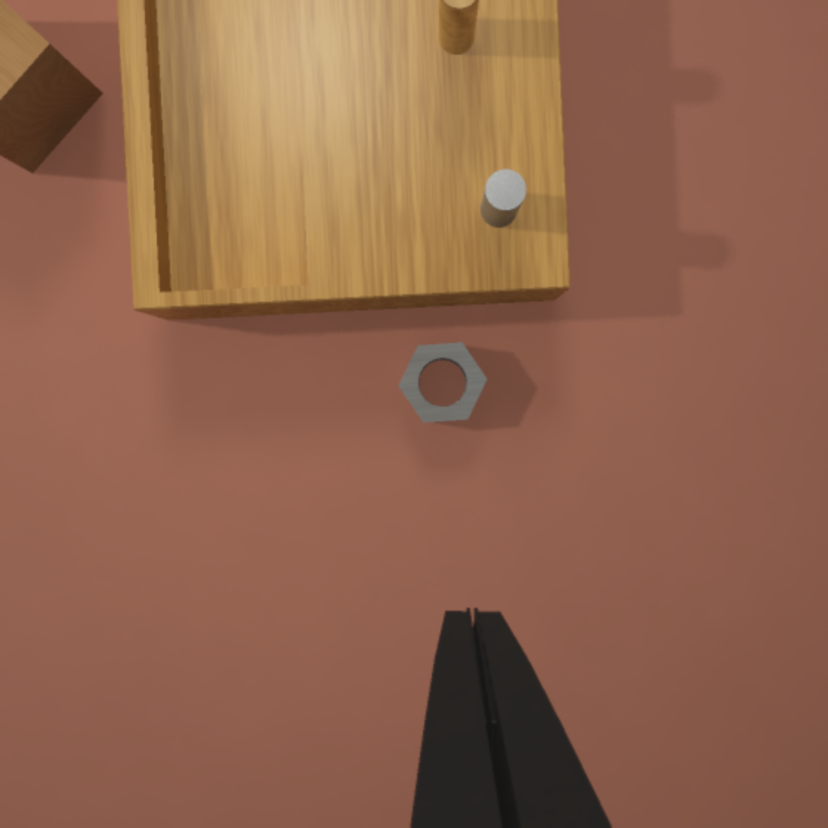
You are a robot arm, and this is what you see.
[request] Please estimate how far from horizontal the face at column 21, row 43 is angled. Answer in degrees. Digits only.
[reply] 0
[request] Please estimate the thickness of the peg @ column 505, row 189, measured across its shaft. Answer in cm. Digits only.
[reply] 1
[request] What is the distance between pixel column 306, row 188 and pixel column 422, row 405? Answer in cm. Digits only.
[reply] 8
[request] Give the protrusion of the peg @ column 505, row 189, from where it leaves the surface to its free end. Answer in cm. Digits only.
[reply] 2
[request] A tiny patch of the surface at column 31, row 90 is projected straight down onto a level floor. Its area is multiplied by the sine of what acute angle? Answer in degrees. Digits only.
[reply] 0
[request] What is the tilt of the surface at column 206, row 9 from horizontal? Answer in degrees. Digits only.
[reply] 0
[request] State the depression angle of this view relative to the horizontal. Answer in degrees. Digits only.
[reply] 88
